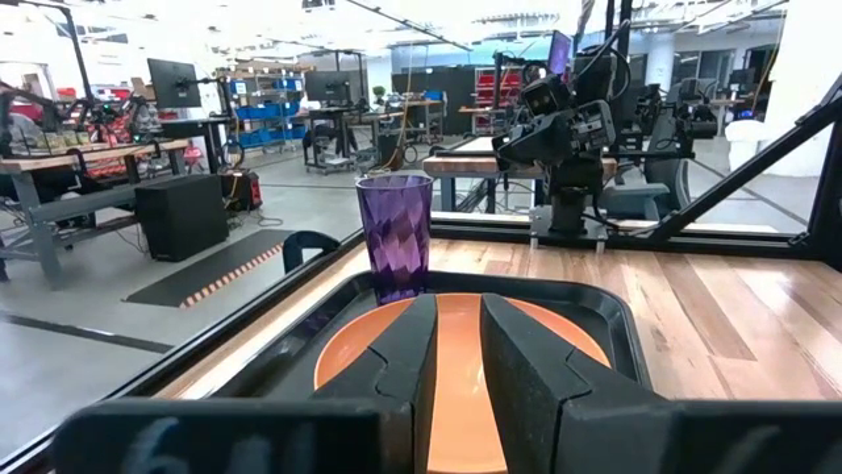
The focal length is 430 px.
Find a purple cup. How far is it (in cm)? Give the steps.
Location: (396, 196)
Endpoints: (367, 242), (429, 232)
Size in pixels = sqrt((429 - 367)**2 + (242 - 232)**2) = 63 px
Physical size ~ 7.2 cm
Distance = focal length * physical size / size in pixels = 430 * 7.2 / 63 = 49.1 cm
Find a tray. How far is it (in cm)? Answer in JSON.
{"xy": [276, 377], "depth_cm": 41.2}
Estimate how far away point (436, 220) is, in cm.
85.7
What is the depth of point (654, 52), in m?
4.475
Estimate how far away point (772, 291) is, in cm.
53.9
